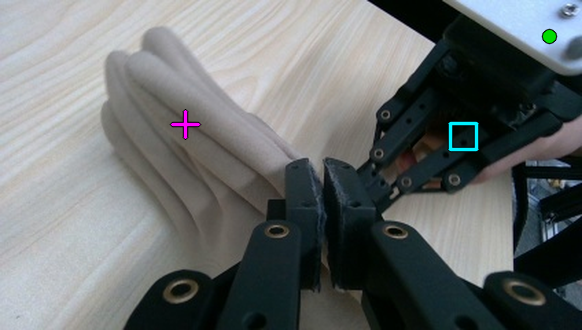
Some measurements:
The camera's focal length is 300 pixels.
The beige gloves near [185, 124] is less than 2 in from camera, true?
no
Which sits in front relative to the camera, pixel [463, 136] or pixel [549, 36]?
pixel [549, 36]
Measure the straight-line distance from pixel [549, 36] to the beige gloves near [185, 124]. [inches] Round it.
5 in
